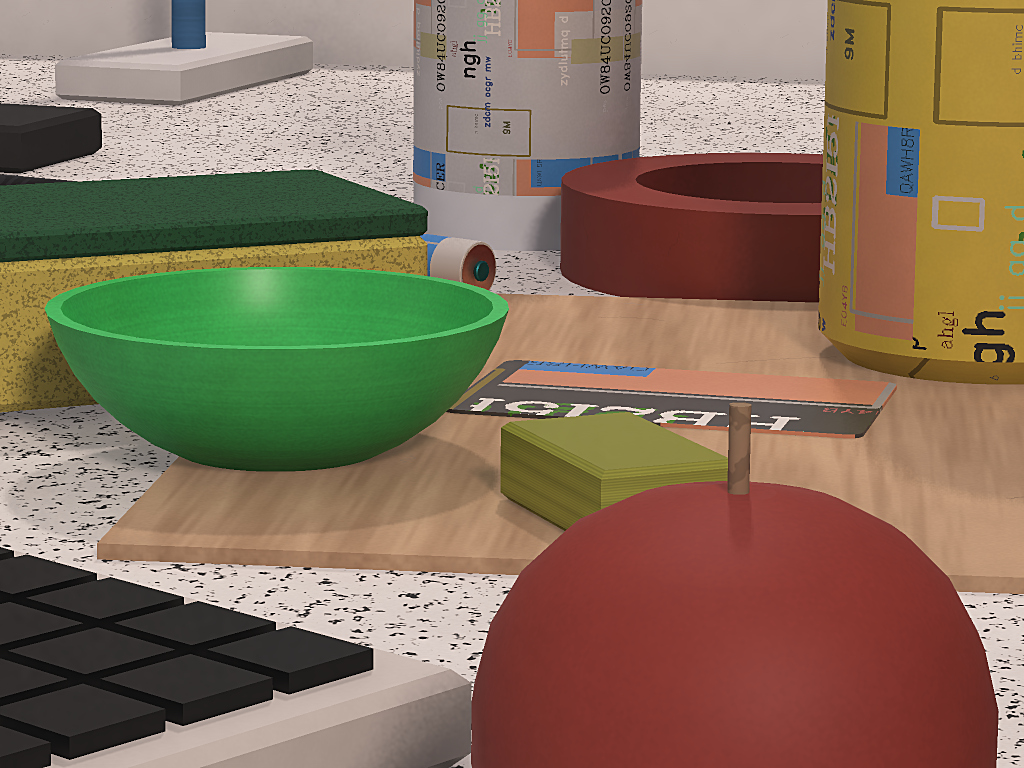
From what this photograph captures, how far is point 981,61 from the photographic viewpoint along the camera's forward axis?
2.209 feet

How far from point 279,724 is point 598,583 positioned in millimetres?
78

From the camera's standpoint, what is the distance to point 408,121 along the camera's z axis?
1155mm

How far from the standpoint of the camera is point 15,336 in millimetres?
652

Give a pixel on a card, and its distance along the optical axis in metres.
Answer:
(678, 397), 0.672 metres

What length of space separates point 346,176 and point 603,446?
463 millimetres

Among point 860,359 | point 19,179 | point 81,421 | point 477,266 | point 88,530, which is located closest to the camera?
point 88,530

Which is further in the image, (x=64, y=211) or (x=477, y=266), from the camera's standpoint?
(x=477, y=266)

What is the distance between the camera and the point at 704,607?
0.348m

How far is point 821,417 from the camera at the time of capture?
0.654 metres

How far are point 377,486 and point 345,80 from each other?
2.305 feet

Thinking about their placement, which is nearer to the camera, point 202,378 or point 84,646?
point 84,646

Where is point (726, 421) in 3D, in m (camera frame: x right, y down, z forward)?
(0.043, 0.008, 0.650)

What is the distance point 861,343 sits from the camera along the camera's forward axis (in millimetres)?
699

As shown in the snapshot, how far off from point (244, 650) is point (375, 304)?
0.222m

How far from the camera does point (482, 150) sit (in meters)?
0.874

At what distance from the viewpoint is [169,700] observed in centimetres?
41.8

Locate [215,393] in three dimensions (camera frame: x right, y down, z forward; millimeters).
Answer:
(-53, 2, 583)
